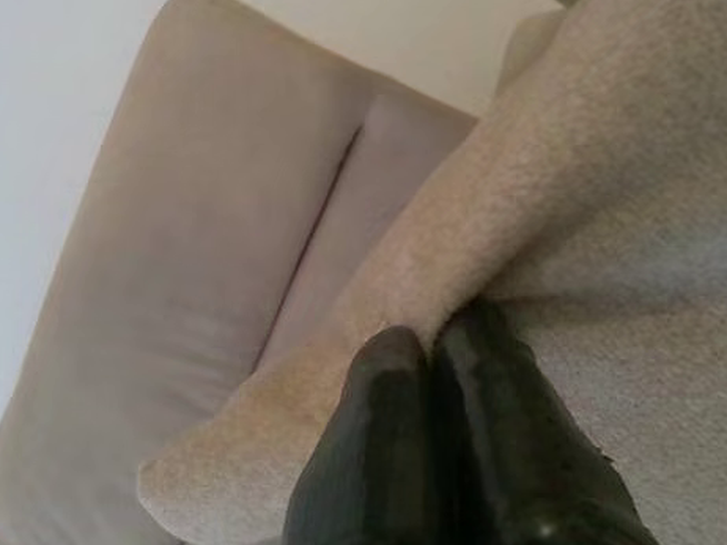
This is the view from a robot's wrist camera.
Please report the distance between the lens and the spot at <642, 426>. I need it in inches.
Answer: Depth: 3.9in.
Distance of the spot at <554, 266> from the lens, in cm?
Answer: Maybe 9.0cm.
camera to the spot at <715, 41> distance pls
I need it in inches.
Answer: It's roughly 2.8in from the lens.
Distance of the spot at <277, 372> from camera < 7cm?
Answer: no
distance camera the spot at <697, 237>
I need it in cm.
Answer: Estimated at 8.4cm.
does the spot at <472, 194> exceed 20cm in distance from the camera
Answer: no
